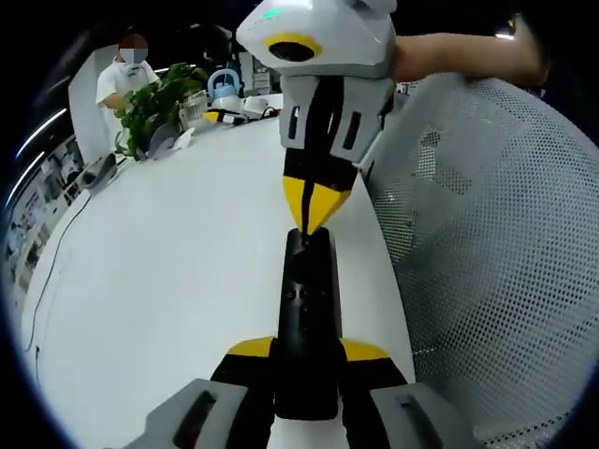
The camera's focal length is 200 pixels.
Comparing the white counter near (x=168, y=281) and pixel (x=260, y=328), the more distant object is the white counter near (x=168, y=281).
The black remote control near (x=308, y=309) sits 0.123 m from the camera.
From the viewpoint of this photo, pixel (x=166, y=325) is 0.122 m away.
Of pixel (x=389, y=262) and pixel (x=370, y=317), the camera is farther from pixel (x=389, y=262).
The z-distance from the camera to pixel (x=234, y=269) is 0.163 m.
The distance of pixel (x=257, y=253) from the black remote control near (x=308, y=309) is about 0.076 m.
From the viewpoint of this photo, pixel (x=257, y=253) is 0.175 m away.
